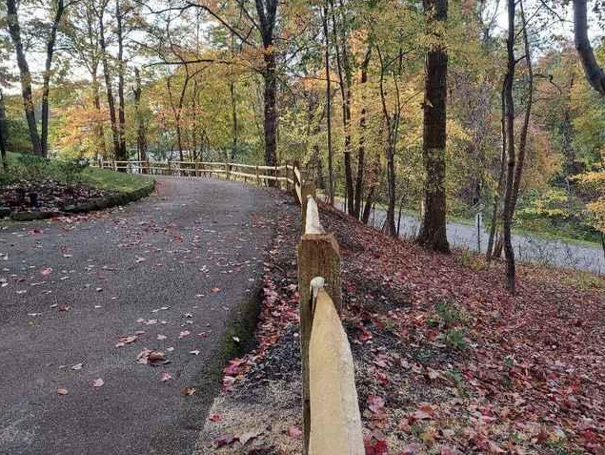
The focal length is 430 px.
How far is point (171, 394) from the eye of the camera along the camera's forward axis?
130 inches

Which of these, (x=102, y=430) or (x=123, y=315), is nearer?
(x=102, y=430)

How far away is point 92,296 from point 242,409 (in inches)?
118

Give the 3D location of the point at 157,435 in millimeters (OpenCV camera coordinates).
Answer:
(-956, 1371, 2838)

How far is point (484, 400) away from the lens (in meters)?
4.02

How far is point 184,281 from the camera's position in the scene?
5690mm

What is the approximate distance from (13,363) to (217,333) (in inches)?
69.2

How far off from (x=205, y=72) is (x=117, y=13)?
5368mm

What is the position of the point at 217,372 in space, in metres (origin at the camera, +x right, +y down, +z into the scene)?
(-0.72, 1.23, 3.64)

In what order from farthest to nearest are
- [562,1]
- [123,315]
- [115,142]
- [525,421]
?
[115,142] > [562,1] > [123,315] > [525,421]

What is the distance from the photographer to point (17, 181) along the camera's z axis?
10.4 m

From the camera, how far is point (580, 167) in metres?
29.2

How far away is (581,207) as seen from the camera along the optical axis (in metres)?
22.7

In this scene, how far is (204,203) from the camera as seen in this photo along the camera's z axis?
11762mm

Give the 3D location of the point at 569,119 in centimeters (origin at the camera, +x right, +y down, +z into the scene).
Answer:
(1854, -748, 2989)

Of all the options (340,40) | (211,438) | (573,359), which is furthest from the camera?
(340,40)

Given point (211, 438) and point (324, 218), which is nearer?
point (211, 438)

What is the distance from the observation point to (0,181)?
10194mm

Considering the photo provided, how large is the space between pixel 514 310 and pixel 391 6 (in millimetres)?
7370

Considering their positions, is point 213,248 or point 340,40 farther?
point 340,40

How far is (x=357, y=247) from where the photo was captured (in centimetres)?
913

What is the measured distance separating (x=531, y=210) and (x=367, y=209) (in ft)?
33.6

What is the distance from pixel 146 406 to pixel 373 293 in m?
3.85
